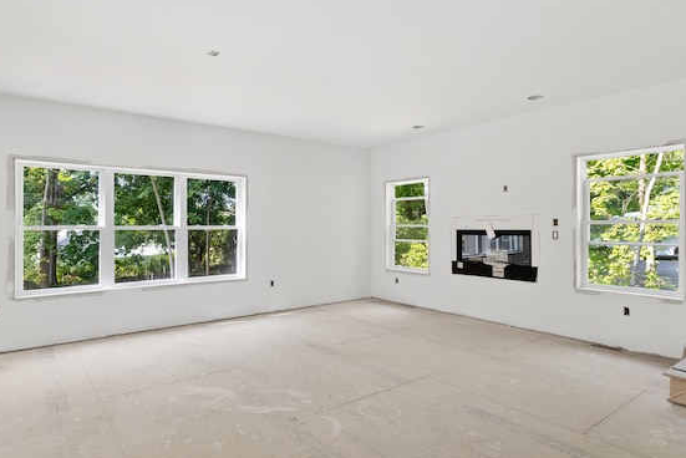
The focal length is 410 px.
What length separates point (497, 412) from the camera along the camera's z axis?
9.85ft

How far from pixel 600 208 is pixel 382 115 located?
281 centimetres

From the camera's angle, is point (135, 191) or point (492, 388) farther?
point (135, 191)

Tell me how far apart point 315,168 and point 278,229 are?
4.17 feet

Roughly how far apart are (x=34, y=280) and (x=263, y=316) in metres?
2.88

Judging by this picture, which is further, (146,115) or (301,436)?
(146,115)

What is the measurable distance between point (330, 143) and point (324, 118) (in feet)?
5.30

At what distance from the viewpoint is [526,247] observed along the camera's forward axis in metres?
5.41

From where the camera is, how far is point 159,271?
17.5 feet

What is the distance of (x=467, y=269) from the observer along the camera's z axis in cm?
607

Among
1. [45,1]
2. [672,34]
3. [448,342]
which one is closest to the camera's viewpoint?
[45,1]

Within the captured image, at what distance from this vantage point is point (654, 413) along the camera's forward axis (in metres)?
3.04

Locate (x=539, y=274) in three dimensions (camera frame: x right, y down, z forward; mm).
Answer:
(2480, 577, 5286)

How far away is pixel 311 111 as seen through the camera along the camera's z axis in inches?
200

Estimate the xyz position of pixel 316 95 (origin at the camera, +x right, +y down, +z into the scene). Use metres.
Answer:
(-0.30, -1.47, 4.47)

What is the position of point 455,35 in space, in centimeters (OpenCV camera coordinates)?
(85, -149, 318)

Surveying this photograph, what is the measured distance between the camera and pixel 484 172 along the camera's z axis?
19.3 feet

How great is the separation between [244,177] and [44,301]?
2.95 m

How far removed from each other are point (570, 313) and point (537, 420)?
2.52m

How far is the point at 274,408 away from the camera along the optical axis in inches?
117

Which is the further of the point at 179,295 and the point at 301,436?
the point at 179,295

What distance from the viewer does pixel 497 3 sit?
274 cm

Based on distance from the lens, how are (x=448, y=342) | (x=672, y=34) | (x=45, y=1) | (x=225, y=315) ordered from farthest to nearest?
(x=225, y=315) > (x=448, y=342) > (x=672, y=34) > (x=45, y=1)
